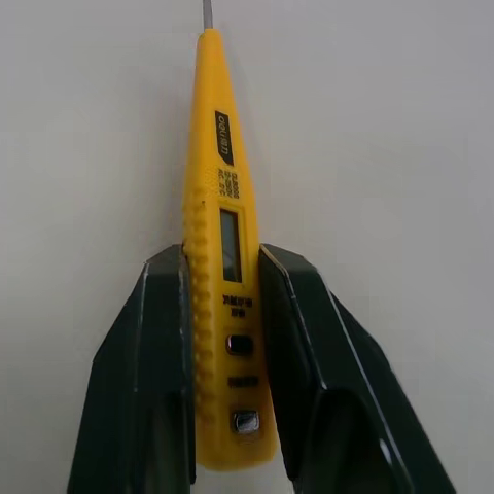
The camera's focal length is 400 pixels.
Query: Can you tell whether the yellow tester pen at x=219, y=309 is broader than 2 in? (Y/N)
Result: N.
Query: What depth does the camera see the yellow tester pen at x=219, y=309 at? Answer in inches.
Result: 3.2 in.
